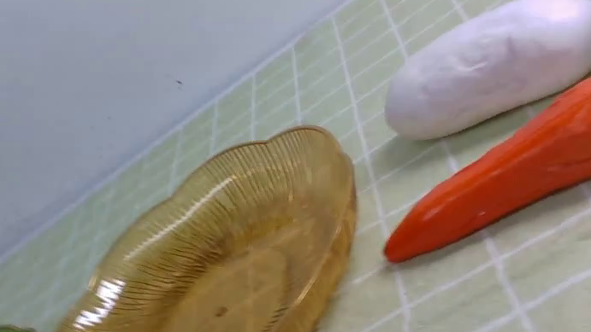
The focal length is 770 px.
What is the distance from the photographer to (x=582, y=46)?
1.326ft

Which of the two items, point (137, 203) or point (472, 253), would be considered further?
point (137, 203)

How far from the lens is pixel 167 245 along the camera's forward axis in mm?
546

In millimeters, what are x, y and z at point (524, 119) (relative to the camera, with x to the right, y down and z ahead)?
(121, -24, 427)

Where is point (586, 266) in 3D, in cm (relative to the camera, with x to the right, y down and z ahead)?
(11.7, 4.1, 32.6)

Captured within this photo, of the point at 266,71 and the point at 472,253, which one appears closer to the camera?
the point at 472,253

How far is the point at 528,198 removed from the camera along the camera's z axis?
367 mm

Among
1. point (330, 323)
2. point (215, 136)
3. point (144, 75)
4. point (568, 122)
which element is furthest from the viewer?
point (144, 75)

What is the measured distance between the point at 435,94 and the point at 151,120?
454 mm

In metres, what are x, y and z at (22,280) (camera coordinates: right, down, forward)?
(-0.285, 0.120, 0.787)

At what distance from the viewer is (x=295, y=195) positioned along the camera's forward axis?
1.665ft

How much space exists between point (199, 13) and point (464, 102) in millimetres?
404

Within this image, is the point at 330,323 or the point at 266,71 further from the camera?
the point at 266,71

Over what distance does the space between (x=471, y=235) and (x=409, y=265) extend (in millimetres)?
35

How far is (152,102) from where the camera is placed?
816 millimetres

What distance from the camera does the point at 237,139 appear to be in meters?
0.68

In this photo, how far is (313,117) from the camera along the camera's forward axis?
1.994ft

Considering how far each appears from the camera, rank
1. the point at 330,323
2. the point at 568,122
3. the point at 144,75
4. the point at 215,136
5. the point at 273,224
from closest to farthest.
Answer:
1. the point at 568,122
2. the point at 330,323
3. the point at 273,224
4. the point at 215,136
5. the point at 144,75

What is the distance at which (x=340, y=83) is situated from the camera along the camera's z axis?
62.4 cm

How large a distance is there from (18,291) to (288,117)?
348 millimetres

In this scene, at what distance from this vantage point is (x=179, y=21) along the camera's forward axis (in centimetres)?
77.3

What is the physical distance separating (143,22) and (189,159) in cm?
15.4

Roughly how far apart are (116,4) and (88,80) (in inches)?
3.51
